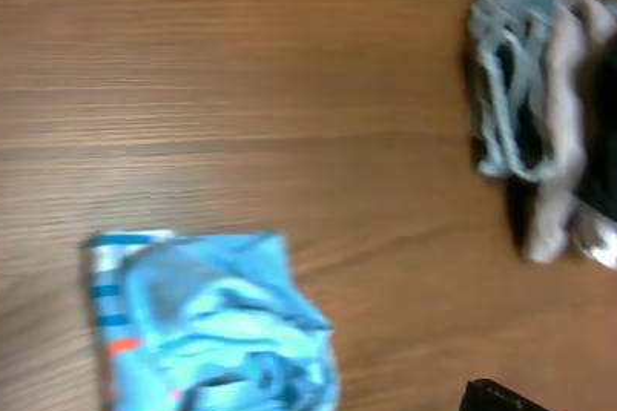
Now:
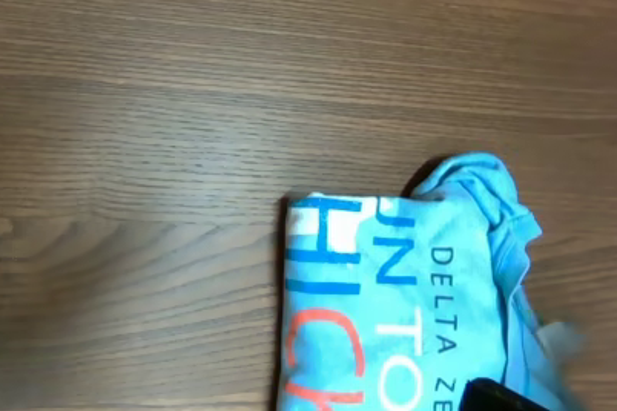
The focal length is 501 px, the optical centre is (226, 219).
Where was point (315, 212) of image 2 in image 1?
[113, 249]
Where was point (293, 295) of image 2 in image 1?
[106, 329]
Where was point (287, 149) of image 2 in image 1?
[82, 194]
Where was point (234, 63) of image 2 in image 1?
[18, 121]
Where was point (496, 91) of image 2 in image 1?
[276, 118]
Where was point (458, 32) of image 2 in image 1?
[232, 72]
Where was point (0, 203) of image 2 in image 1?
out of view
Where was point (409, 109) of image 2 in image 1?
[197, 143]
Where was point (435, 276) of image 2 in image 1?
hidden
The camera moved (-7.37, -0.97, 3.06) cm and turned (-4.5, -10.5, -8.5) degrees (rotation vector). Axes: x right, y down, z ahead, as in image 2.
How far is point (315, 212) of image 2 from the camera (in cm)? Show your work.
Same point in image 1: (113, 249)
Lens distortion: small
Without the rotation = (113, 249) rotated by (4.5, 10.5, 8.5) degrees = (206, 200)
Disparity in x = 206 − 315 = -109 px
Pixels from centre = 206 − 226 = -20 px
Depth = (focal length × move right − pixels from centre × move ahead) / disparity = (501 × (-7.37) − (-20) × 3.06) / (-109) = (-3692.37 − (-61.2)) / (-109) = -3631.17 / (-109) = 33.3 cm
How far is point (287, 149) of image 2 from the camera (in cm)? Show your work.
Same point in image 1: (82, 194)
Lens distortion: small
Without the rotation = (82, 194) rotated by (4.5, 10.5, 8.5) degrees = (184, 142)
Disparity in x = 184 − 287 = -103 px
Pixels from centre = 184 − 226 = -42 px
Depth = (focal length × move right − pixels from centre × move ahead) / disparity = (501 × (-7.37) − (-42) × 3.06) / (-103) = (-3692.37 − (-128.52)) / (-103) = -3563.85 / (-103) = 34.6 cm
